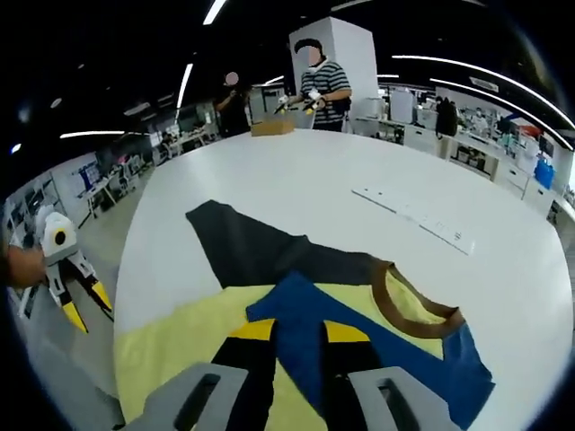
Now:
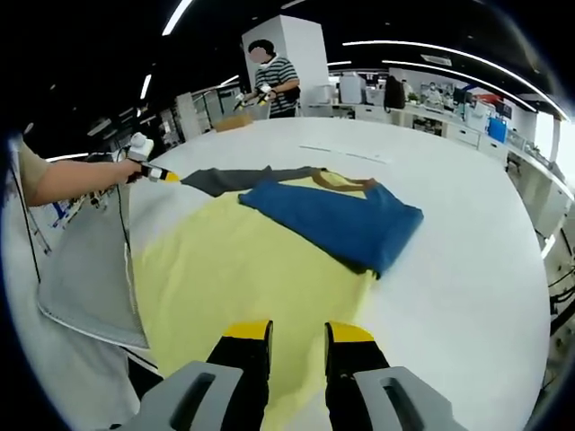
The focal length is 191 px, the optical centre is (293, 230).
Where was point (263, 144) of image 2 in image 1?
[302, 173]
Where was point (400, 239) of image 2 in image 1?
out of view
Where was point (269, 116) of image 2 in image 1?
[312, 125]
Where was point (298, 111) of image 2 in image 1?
[346, 125]
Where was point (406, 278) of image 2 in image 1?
out of view
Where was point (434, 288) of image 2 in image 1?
out of view
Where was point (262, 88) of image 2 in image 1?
[311, 94]
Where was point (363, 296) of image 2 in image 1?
out of view
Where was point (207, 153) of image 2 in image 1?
[232, 169]
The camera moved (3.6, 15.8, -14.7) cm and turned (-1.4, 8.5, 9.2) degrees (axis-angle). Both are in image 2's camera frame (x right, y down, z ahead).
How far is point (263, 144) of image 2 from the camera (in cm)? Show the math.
Match in image 1: (302, 173)
Lens distortion: too large to triangulate
Estimated depth ~ 67.1 cm
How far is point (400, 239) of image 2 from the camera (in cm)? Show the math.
Match in image 1: out of view, so can't triangulate
Estimated depth ~ 20.8 cm
